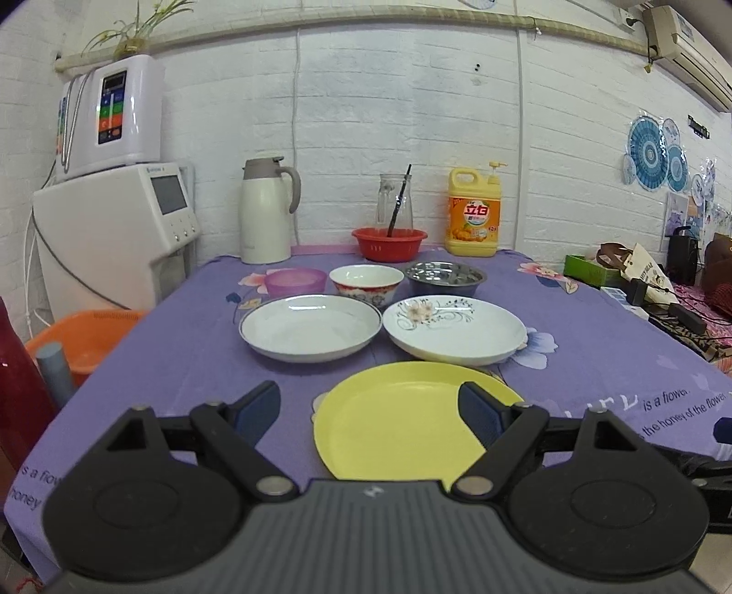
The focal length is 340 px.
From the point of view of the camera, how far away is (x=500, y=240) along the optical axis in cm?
99.0

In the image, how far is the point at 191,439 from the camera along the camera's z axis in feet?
0.270

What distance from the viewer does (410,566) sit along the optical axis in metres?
0.040

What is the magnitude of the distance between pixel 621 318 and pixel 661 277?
0.661m

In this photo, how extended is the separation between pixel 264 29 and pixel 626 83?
4.169 ft

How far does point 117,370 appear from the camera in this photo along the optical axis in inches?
12.40

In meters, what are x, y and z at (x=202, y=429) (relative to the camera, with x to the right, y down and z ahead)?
(-0.045, 0.033, 0.076)

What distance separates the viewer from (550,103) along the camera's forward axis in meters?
0.846

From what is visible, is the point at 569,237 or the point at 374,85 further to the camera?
the point at 569,237

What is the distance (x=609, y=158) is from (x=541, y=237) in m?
0.435

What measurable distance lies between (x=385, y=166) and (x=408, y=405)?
0.737 m

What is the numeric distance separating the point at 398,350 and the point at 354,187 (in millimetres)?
610

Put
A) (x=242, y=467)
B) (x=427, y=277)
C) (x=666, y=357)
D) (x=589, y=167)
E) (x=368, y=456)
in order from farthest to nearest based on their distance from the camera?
(x=589, y=167)
(x=427, y=277)
(x=666, y=357)
(x=368, y=456)
(x=242, y=467)

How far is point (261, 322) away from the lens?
0.420 m

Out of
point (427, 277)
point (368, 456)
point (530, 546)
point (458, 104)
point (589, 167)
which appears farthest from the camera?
point (589, 167)

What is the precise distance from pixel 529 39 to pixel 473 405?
46.12 inches

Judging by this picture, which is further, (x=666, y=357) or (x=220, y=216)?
(x=220, y=216)

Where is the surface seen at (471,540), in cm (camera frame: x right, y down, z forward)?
(1.6, 3.9, 4.5)

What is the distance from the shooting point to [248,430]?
0.106 m

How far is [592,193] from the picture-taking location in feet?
3.197

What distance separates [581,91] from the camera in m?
0.836

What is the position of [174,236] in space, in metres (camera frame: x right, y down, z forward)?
(-0.460, -0.152, 0.666)

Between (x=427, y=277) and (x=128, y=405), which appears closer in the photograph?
(x=128, y=405)
